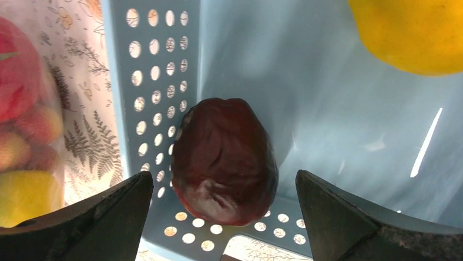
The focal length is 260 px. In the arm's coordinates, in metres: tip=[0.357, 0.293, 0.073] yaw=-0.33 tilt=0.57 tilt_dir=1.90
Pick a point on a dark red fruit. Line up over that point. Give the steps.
Dark red fruit: pixel (223, 166)
Where the gripper would land: (223, 175)
Gap right in the picture ≈ -0.001 m
Gap up in the picture ≈ 0.005 m
Picture right, in the arm's axes = (cos(yaw), sin(yaw)) = (cos(-0.33), sin(-0.33)) = (0.946, -0.324)
Picture up, in the arm's axes = (-sin(yaw), cos(yaw)) = (0.324, 0.946)
Move = gap right × picture right + gap up × picture up = -0.001 × (0.946, -0.324) + 0.005 × (0.324, 0.946) = (0.001, 0.005) m
Target = tip + move = (0.357, 0.293) + (0.001, 0.005) = (0.358, 0.298) m
Distance to move = √(0.001² + 0.005²) = 0.005 m
Lined up already (within 0.02 m)? 0.005 < 0.02, so yes
